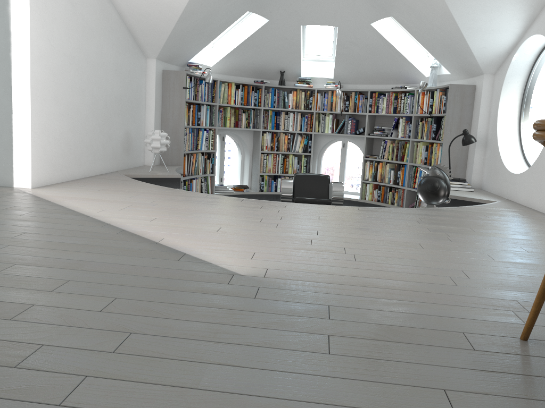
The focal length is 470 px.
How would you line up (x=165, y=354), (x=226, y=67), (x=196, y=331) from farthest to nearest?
(x=226, y=67)
(x=196, y=331)
(x=165, y=354)

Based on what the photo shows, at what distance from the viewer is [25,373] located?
1210mm

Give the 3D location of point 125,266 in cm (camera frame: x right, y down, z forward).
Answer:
(-66, 35, 212)

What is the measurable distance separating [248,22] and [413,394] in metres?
6.84

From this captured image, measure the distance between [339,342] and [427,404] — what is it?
0.36m

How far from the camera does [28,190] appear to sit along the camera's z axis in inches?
157

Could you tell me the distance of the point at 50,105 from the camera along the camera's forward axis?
14.1 feet

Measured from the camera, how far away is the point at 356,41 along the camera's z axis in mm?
7411

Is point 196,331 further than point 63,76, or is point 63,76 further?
point 63,76

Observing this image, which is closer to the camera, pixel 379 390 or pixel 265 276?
pixel 379 390

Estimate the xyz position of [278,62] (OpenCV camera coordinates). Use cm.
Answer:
(10, -219, 808)

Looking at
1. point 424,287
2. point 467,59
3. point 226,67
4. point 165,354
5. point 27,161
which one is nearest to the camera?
point 165,354

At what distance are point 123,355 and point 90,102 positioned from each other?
423 cm

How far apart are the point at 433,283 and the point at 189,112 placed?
555cm

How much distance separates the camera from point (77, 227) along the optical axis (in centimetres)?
279

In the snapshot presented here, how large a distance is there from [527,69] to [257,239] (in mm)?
4504

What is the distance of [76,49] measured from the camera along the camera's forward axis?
4669mm

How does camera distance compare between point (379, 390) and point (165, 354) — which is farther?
point (165, 354)

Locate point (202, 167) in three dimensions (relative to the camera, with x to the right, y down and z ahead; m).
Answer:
(-1.12, -0.37, 7.57)

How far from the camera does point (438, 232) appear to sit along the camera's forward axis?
10.7 feet

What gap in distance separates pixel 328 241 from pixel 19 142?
289 centimetres

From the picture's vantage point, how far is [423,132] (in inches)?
283

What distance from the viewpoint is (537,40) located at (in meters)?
5.12
